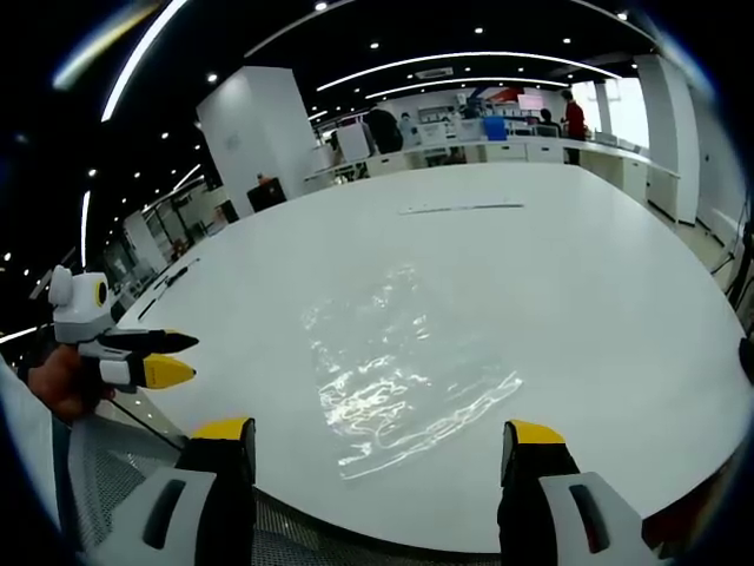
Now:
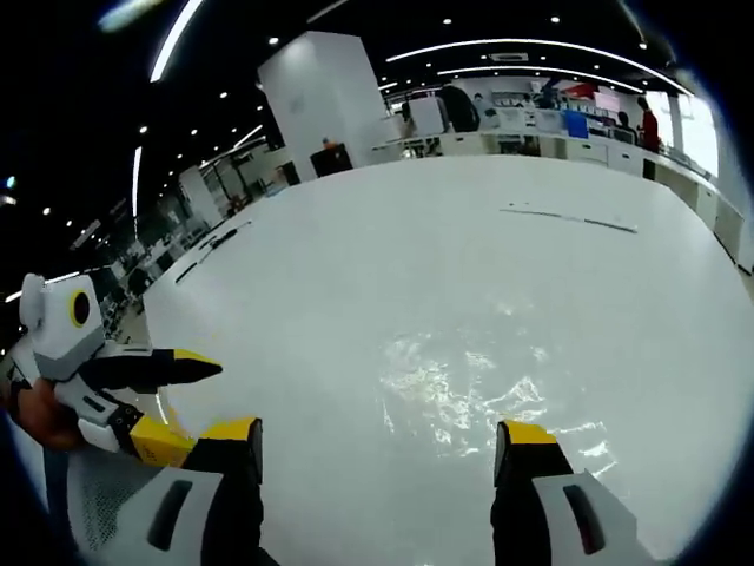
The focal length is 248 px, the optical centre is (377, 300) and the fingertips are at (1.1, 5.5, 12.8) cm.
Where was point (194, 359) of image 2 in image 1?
[181, 334]
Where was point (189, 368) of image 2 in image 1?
[177, 341]
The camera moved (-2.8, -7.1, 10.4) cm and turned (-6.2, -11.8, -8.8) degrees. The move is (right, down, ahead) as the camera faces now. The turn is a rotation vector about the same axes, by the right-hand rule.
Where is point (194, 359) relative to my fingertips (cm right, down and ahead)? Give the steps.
Match in image 1: (181, 334)
Lens distortion: too large to triangulate
Depth by eye ≈ 17.1 cm
Right of the camera ≈ -16.1 cm
Down from the camera ≈ 5.1 cm
From the fingertips = (right, down, depth) − fingertips = (-16.1, 5.1, 17.1) − (1.1, 5.5, 12.8) = (-17.2, -0.4, 4.3) cm
Between the fingers? no
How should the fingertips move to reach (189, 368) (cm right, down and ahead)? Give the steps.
Match in image 1: (177, 341)
Lens distortion: too large to triangulate
Depth by eye ≈ 16.7 cm
Right of the camera ≈ -16.7 cm
Down from the camera ≈ 6.0 cm
From the fingertips = (right, down, depth) − fingertips = (-16.7, 6.0, 16.7) − (1.1, 5.5, 12.8) = (-17.8, 0.5, 3.9) cm
Between the fingers? no
